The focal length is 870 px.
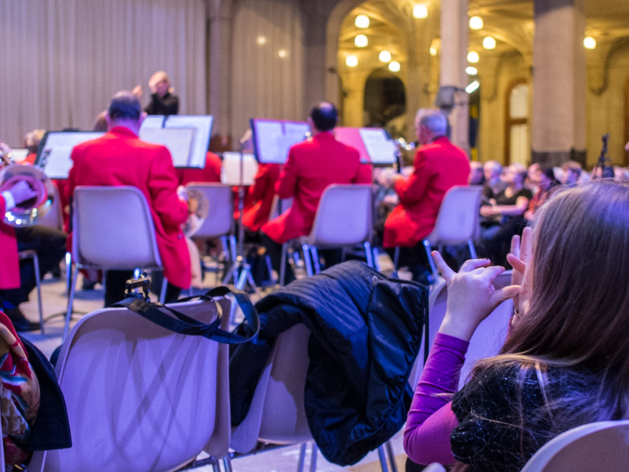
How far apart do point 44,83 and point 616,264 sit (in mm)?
11424

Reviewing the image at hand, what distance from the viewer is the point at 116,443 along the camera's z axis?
159 cm

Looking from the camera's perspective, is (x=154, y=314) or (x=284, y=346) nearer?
(x=154, y=314)

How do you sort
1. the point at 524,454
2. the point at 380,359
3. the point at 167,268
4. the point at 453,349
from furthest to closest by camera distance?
the point at 167,268
the point at 380,359
the point at 453,349
the point at 524,454

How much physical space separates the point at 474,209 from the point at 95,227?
2503 mm

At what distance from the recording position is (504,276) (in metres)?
1.89

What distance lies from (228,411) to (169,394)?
0.17 meters

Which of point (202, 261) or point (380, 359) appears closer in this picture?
point (380, 359)

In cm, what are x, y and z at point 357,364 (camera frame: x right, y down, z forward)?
(9, 26, 176)

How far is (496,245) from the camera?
5666mm

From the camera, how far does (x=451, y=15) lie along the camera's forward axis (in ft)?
33.0

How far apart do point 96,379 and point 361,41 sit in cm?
1633

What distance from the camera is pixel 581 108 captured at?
13466 mm

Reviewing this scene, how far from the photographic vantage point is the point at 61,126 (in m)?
11.8

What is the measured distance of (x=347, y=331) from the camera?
1.74m

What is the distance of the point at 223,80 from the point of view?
1306cm

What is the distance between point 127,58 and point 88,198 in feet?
29.9

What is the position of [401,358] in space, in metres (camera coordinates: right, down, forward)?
(0.18, 0.26, 1.81)

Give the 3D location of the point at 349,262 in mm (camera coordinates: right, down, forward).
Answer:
(77, 59, 1901)

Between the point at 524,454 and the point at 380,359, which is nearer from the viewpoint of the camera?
the point at 524,454

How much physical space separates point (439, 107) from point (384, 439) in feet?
27.1

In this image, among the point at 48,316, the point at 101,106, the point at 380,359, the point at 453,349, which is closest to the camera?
the point at 453,349

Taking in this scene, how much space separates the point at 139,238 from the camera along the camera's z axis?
3751 mm
